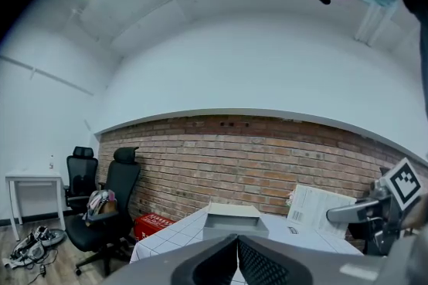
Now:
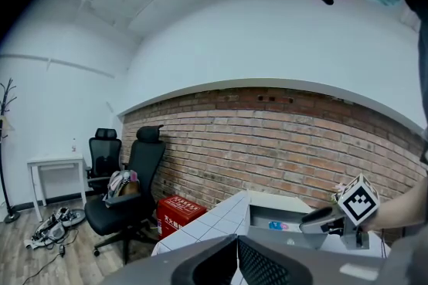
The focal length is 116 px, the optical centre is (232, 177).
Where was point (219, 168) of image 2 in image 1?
[189, 186]
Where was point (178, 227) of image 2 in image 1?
hidden
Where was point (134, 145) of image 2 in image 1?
[111, 165]
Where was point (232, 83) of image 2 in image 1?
[197, 112]
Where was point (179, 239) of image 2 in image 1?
[152, 240]
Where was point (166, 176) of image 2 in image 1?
[142, 195]
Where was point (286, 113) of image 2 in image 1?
[243, 135]
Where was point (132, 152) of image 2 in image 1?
[109, 172]
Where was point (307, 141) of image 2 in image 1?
[261, 158]
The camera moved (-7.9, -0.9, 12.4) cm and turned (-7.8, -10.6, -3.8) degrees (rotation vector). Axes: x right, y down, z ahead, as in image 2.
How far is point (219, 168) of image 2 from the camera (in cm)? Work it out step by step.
In image 1: (189, 186)
Lens distortion: small
Corrected for the turn = (189, 186) rotated by (7.8, 10.6, 3.8) degrees = (212, 168)
Parallax in x = 212 - 219 = -7 px, too small to triangulate
Estimated depth ≈ 83.0 cm
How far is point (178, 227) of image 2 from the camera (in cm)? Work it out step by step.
In image 1: hidden, so can't triangulate
Estimated depth ≈ 78.8 cm
